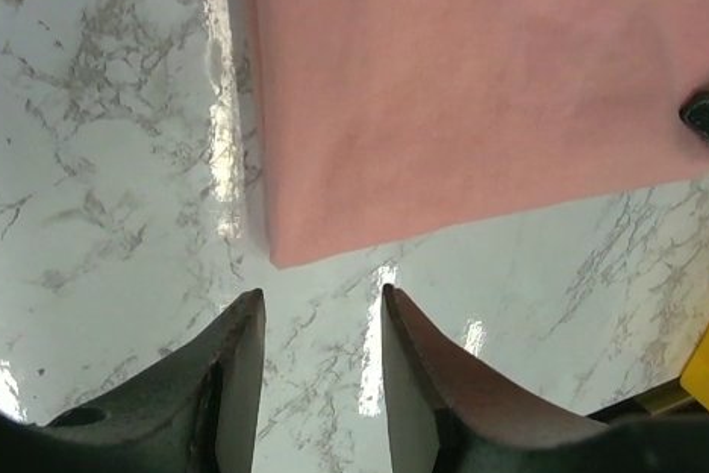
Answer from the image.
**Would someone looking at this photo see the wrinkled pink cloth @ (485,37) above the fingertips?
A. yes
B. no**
A

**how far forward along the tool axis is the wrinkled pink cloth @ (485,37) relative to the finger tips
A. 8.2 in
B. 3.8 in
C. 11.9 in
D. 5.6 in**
B

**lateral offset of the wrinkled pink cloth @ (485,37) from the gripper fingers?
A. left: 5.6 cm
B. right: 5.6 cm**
B

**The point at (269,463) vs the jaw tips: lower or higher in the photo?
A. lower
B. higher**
A

